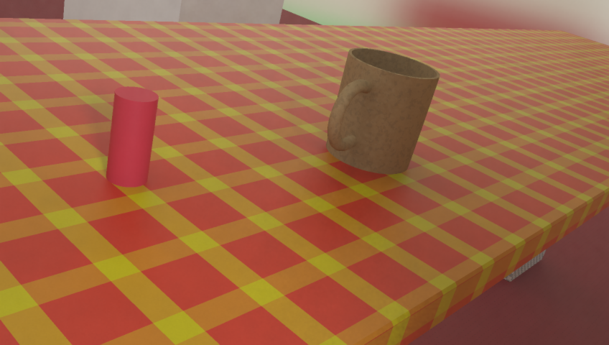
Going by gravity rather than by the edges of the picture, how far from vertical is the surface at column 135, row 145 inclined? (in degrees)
0°
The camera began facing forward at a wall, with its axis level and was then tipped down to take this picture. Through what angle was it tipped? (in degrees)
24°
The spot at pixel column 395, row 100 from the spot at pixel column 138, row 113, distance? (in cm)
20.2 cm
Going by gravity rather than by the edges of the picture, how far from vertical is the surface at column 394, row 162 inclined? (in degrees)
1°
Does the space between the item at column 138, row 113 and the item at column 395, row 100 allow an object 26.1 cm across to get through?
no
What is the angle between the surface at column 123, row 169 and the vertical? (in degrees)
0°
